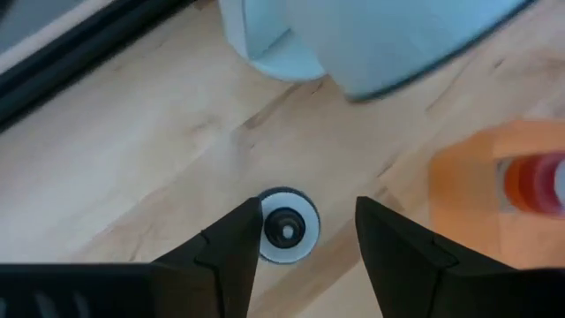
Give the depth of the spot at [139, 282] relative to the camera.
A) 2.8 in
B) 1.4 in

B)

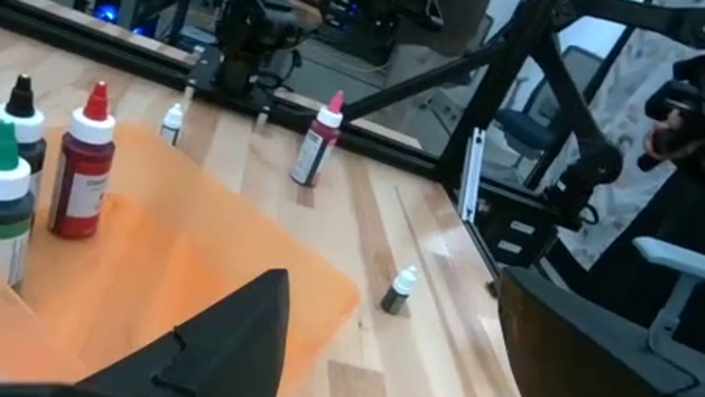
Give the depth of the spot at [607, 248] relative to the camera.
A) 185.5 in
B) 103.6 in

B)

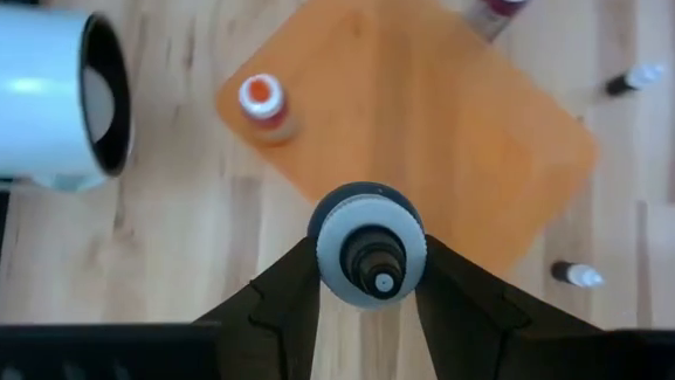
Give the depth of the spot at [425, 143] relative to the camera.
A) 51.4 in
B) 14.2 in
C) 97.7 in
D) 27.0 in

B)

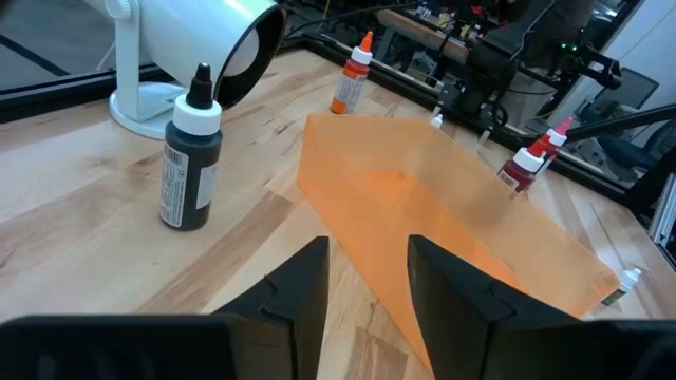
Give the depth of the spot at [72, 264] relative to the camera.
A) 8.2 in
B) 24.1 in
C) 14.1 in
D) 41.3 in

A)

